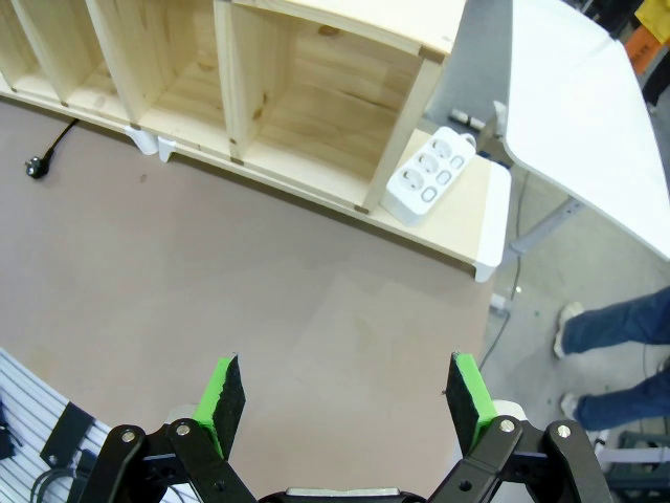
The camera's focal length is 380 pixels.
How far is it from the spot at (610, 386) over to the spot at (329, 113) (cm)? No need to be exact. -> approx. 192 centimetres
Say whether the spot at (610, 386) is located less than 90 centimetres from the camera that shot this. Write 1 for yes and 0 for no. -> 0
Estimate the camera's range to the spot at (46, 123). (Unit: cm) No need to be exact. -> approx. 57 centimetres
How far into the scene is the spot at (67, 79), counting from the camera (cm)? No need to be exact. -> approx. 49 centimetres
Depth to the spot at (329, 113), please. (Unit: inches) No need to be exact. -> approx. 22 inches
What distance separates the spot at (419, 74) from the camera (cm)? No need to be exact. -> approx. 29 centimetres
